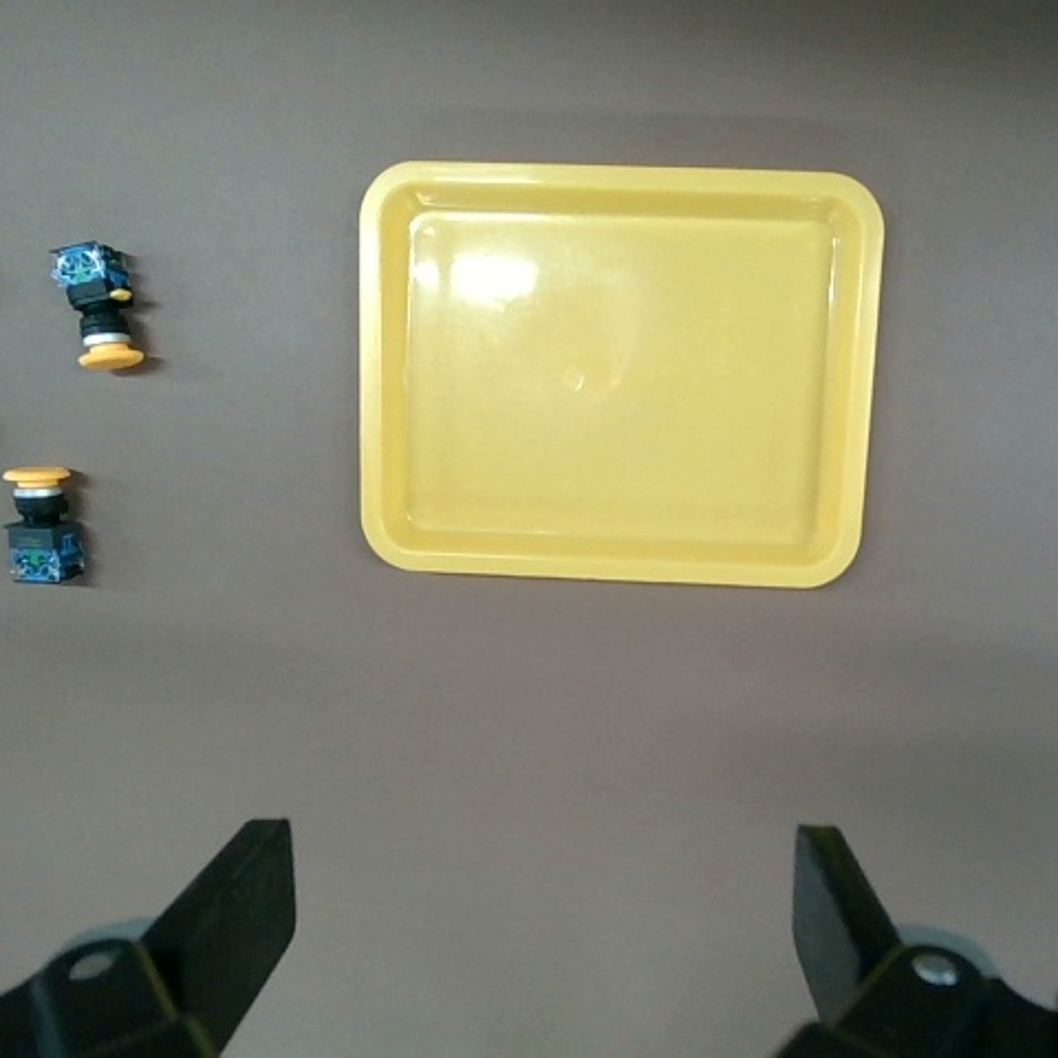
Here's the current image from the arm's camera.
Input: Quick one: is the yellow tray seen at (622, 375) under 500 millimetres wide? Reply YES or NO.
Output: YES
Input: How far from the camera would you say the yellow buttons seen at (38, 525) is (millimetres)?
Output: 589 millimetres
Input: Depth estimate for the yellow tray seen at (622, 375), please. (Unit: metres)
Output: 0.583 metres
